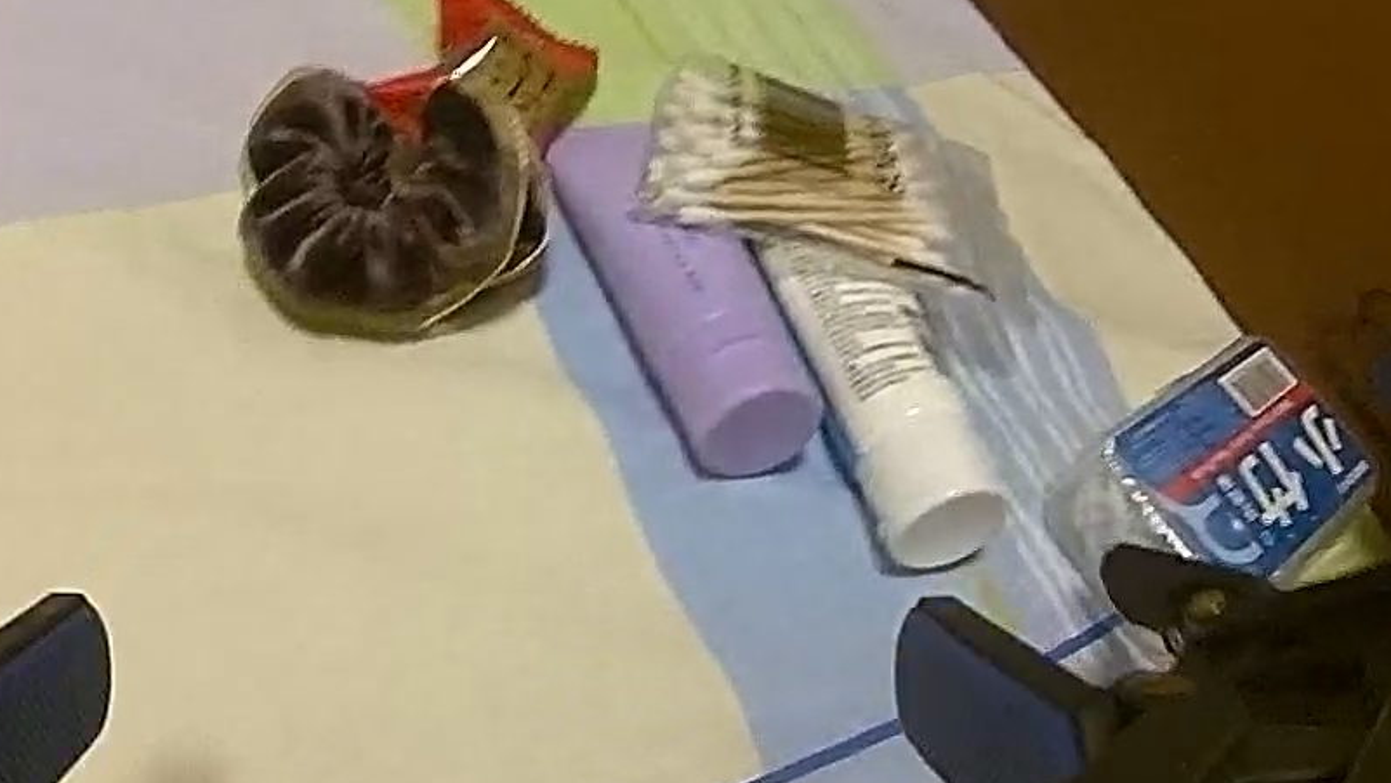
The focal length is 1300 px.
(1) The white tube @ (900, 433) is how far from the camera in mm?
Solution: ~263 millimeters.
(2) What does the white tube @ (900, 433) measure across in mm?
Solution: ~27 millimeters.
